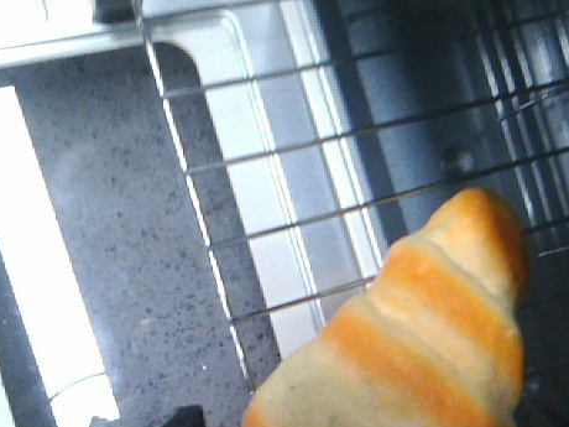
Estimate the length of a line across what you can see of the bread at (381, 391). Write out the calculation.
Actual span ≈ 6.6 cm
Endpoints: (259, 387), (519, 396)
Span in the image = √((519 − 259)² + (396 − 387)²) = 260 px
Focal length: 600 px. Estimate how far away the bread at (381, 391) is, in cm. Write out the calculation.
Depth = focal length × actual span / span in the image = 600 × 6.6 / 260 = 15.2 cm
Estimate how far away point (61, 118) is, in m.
0.235
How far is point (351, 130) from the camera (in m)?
0.226
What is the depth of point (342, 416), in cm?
14.5
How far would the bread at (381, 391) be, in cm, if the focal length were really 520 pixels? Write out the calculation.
Depth = focal length × actual span / span in the image = 520 × 6.6 / 260 = 13.2 cm
